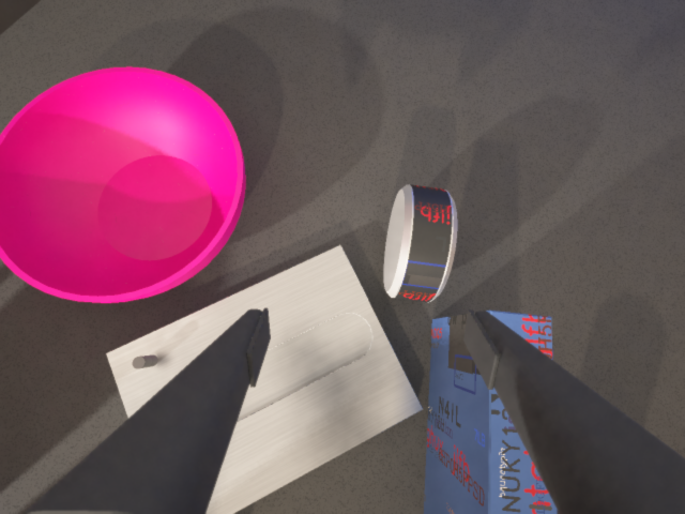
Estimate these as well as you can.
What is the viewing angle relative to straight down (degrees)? 13°
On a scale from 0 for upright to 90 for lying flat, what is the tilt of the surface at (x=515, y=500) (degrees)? 90°
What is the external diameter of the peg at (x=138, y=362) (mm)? 8 mm
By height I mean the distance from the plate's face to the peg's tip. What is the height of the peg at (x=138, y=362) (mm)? 19 mm
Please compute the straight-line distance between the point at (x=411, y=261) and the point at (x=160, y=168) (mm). 233 mm
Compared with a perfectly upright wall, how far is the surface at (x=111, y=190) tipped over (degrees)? 90°
